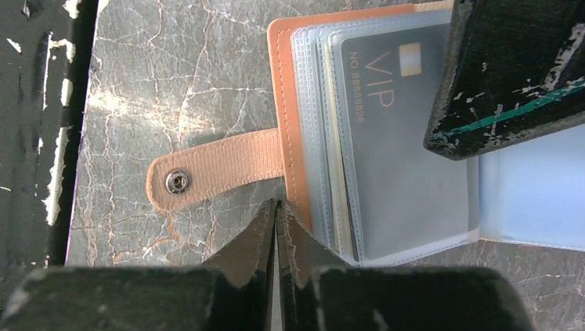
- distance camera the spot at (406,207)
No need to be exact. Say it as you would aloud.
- one hundred thirty-five millimetres
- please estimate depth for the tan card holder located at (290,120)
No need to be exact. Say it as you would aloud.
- one hundred twenty-nine millimetres
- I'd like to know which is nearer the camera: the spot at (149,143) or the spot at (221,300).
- the spot at (221,300)
